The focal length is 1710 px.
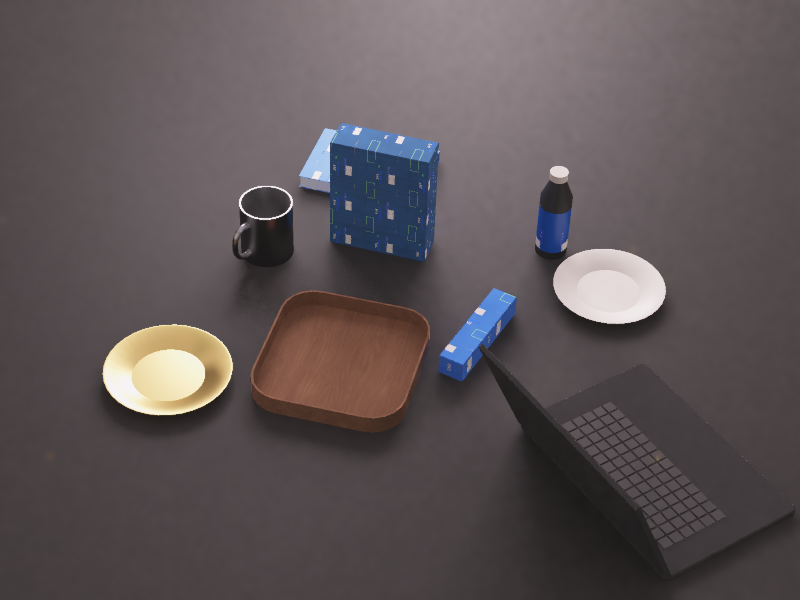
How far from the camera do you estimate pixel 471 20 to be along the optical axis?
334.2 cm

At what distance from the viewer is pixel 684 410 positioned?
255.3cm

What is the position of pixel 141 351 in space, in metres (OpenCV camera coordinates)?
(-0.397, 0.079, 2.622)

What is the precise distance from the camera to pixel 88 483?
2432 millimetres

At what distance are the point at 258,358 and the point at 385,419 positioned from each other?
8.88 inches

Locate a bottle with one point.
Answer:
(554, 215)

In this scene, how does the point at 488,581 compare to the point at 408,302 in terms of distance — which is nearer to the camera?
the point at 488,581

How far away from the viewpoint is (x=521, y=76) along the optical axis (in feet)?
10.515

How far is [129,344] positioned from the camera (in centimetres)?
262.3

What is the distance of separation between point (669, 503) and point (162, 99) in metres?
1.261

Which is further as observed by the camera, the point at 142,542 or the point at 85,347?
the point at 85,347

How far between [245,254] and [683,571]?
2.920 ft

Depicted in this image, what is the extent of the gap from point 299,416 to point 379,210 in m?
0.407

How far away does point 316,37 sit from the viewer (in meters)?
3.284

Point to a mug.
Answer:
(265, 227)

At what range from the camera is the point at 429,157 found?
2.677 meters

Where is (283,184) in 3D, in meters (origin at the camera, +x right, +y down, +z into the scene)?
(-0.201, -0.199, 2.947)

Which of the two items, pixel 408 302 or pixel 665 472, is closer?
pixel 665 472

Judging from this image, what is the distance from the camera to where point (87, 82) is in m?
3.155
